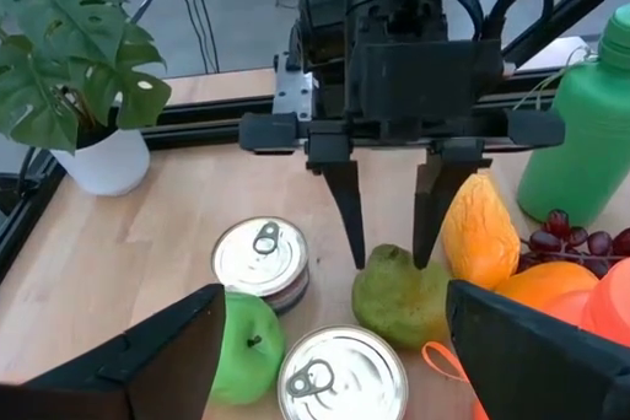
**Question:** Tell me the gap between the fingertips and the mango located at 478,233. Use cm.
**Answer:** 24 centimeters

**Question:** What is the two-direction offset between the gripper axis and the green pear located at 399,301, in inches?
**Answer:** 2 inches right, then 3 inches down

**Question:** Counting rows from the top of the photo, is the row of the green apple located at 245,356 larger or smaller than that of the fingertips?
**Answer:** larger

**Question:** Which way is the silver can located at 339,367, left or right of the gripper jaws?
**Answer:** right

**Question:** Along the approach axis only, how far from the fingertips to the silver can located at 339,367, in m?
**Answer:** 0.12 meters

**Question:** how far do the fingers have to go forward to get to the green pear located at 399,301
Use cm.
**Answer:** 14 centimeters

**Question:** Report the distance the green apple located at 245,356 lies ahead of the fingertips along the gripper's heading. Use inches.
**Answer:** 5 inches

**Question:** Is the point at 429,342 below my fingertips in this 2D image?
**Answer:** yes

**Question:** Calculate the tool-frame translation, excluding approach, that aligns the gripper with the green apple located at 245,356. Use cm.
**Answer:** 4 centimeters left, then 11 centimeters down

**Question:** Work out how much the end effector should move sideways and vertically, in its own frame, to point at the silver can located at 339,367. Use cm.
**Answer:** 2 centimeters right, then 12 centimeters down

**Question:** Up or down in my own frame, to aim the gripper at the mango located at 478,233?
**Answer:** down

